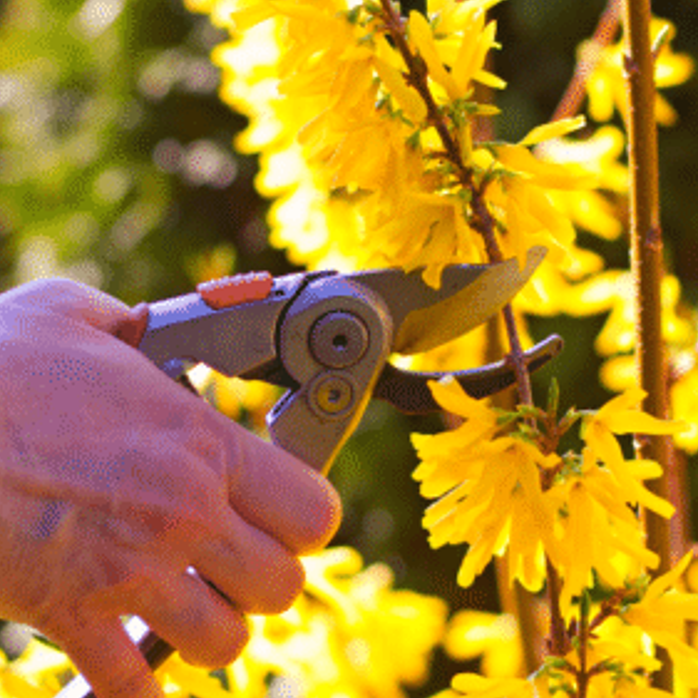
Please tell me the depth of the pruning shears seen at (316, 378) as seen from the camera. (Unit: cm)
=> About 52.0 cm.
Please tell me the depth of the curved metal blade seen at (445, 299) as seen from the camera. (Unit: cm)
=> About 51.6 cm.
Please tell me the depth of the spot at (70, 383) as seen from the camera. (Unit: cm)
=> About 46.9 cm.
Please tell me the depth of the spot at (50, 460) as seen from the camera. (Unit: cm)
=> About 46.1 cm.
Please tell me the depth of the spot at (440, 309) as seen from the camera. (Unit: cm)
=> About 52.3 cm.
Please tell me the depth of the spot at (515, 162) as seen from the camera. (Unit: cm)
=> About 50.2 cm.
